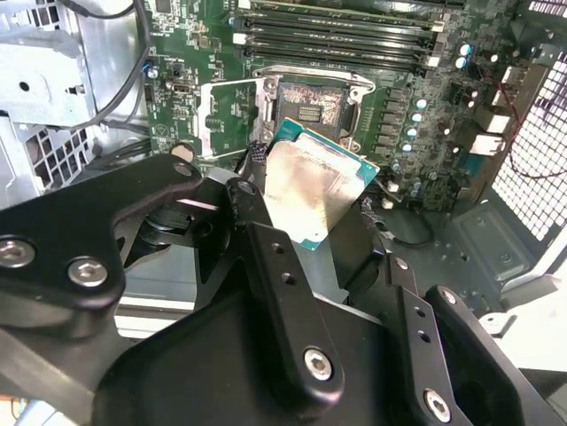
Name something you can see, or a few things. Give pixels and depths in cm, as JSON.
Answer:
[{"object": "cpu", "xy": [319, 183], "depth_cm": 14.4}]

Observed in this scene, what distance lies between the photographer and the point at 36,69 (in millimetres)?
212

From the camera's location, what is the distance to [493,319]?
240 mm

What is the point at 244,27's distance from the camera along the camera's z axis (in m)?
0.26

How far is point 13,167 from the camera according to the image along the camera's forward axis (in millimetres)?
253

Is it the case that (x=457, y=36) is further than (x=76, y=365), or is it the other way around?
(x=457, y=36)

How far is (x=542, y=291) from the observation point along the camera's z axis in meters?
0.23

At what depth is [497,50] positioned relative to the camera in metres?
0.27

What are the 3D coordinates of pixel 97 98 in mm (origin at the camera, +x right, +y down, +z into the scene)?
(-168, -103, 317)

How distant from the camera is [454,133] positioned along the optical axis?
315mm

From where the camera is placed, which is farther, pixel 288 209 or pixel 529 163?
pixel 529 163

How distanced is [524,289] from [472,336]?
7.11 inches

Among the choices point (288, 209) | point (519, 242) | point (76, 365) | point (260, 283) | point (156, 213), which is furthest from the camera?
point (519, 242)

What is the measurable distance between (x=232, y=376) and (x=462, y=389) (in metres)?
0.07

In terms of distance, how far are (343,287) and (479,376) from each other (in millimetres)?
51

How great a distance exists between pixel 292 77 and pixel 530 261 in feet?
0.73

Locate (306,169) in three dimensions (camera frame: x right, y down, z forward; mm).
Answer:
(10, -17, 141)

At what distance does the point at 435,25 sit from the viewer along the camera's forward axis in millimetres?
245
